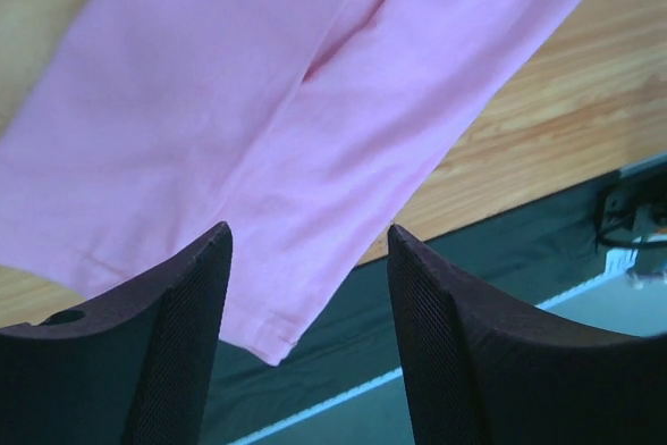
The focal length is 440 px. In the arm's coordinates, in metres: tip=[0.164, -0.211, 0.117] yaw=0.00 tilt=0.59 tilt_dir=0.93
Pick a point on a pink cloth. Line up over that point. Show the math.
Pink cloth: at (272, 65)
Where the gripper would land: (232, 135)
Gap right in the image ≈ 0.025 m
Gap up in the image ≈ 0.038 m
Image right, in the arm's axes = (cos(yaw), sin(yaw)) = (cos(0.00), sin(0.00)) = (1.000, 0.000)
Image up, in the arm's axes = (-sin(yaw), cos(yaw)) = (0.000, 1.000)
Move = gap right × image right + gap up × image up = 0.025 × (1.000, 0.000) + 0.038 × (0.000, 1.000) = (0.025, 0.038) m
New position = tip + move = (0.164, -0.211) + (0.025, 0.038) = (0.189, -0.173) m
Length of the move = √(0.025² + 0.038²) = 0.045 m
Lined up before the move (within 0.02 m)? 0.045 ≥ 0.02, so no
